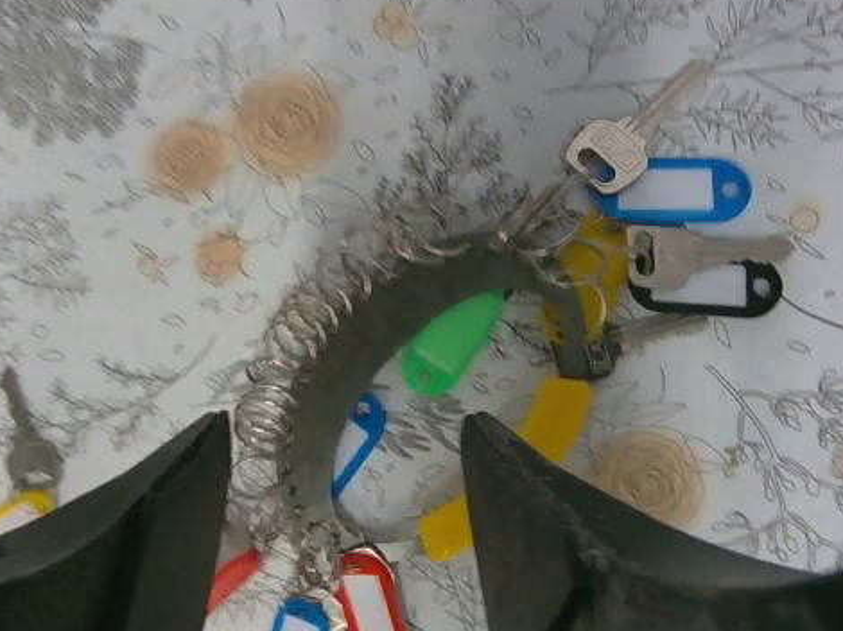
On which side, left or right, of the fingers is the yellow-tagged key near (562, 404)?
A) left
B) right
B) right
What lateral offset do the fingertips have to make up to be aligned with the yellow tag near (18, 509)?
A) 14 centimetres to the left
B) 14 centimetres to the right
A) 14 centimetres to the left
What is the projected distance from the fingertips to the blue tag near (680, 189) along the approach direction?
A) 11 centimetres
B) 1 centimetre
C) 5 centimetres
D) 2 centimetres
A) 11 centimetres
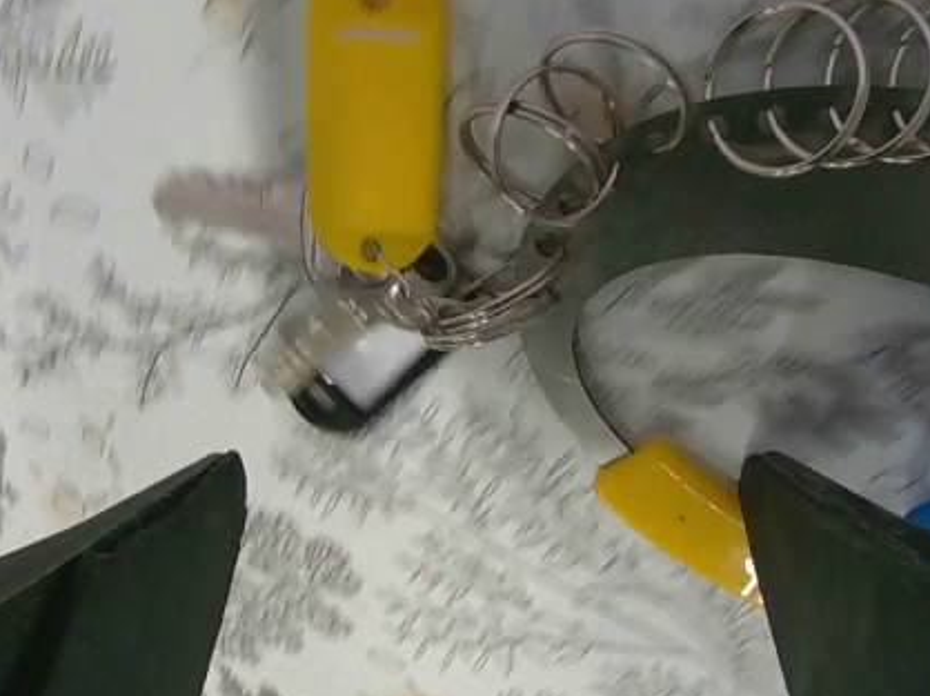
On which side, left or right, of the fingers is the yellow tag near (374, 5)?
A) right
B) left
B) left
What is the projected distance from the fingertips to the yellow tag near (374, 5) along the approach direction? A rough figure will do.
3 centimetres
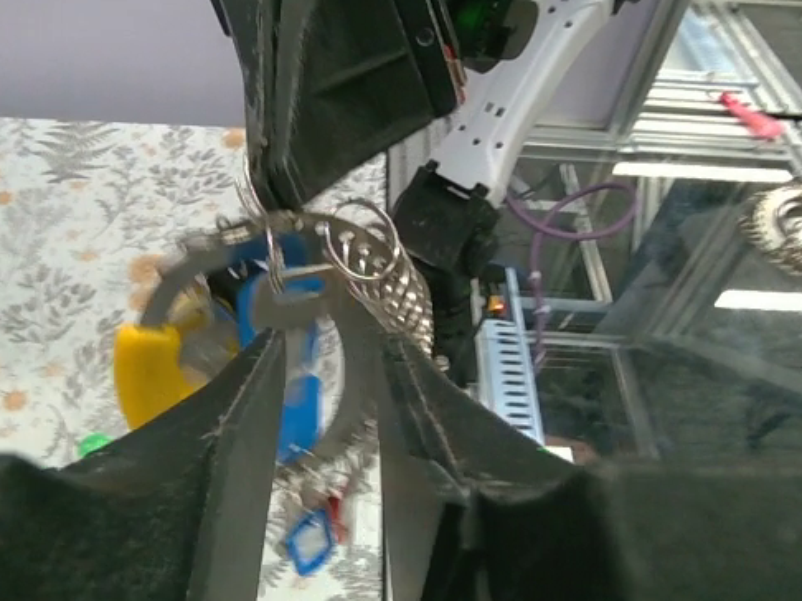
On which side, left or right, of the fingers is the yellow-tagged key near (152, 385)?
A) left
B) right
A) left
